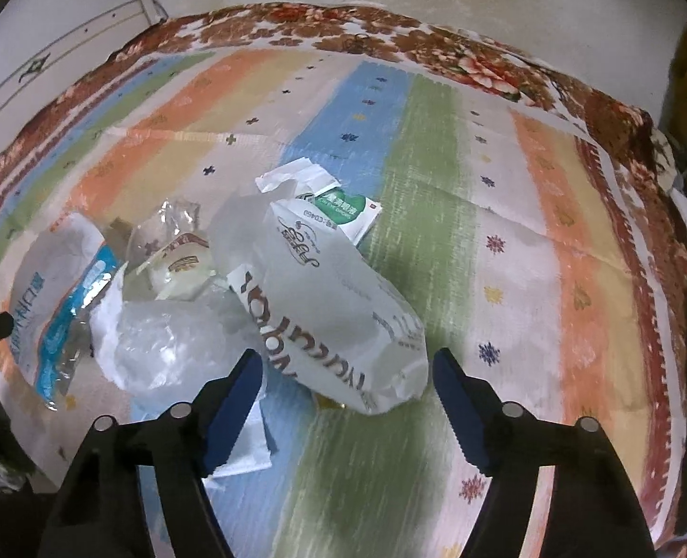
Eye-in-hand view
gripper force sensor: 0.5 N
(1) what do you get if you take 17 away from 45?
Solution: 45 minus 17 is 28.
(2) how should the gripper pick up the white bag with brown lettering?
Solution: pinch a fold of it gently and lift slowly so the thin material doesn't tear or slip.
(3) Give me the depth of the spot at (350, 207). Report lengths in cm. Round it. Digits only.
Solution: 25
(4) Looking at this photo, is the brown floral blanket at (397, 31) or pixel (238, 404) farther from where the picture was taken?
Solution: brown floral blanket at (397, 31)
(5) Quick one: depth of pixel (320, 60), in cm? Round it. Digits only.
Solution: 50
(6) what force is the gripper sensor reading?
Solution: 0.5 newtons
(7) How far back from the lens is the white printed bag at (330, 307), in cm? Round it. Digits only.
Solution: 13
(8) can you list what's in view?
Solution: there's a pile of crumpled bags and wrappers, a striped cloth, some brown floral fabric and two black gripper fingers.
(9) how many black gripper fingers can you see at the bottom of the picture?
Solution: two fingers
